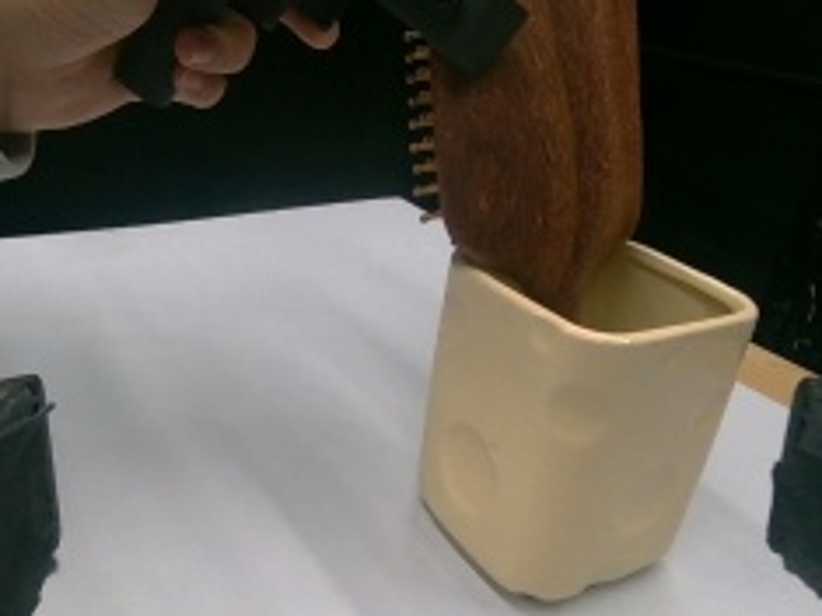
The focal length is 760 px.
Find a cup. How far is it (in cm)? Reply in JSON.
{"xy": [575, 404], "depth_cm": 22.5}
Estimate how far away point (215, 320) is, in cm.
44.8
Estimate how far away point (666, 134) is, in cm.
146.5
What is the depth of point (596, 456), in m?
0.232
